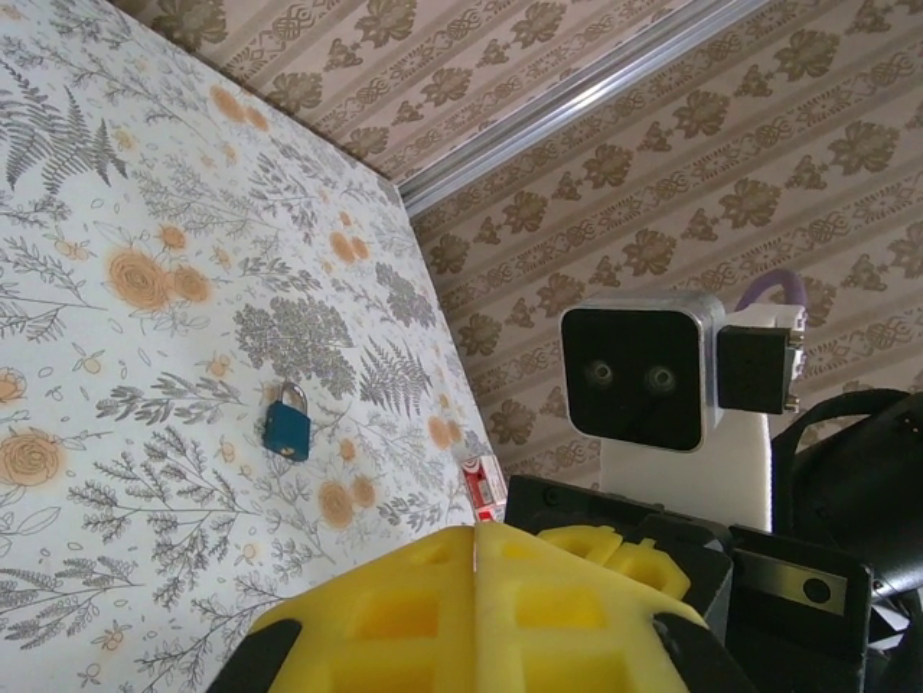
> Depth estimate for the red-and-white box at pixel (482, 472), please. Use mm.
~653 mm
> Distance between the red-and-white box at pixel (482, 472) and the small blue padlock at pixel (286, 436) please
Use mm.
~290 mm
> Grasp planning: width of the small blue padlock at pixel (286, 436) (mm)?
~34 mm
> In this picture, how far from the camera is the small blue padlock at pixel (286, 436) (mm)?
~419 mm
